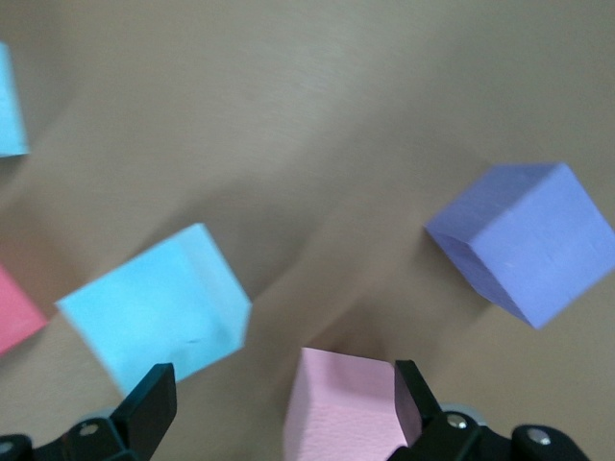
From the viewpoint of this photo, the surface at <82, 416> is 0.236 metres away.
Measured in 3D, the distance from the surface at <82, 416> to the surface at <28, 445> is 0.167 metres.
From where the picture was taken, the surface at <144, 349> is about 0.173 metres away.
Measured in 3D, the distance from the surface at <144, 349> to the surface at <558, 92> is 0.278 metres.
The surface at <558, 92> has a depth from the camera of 0.229 metres.
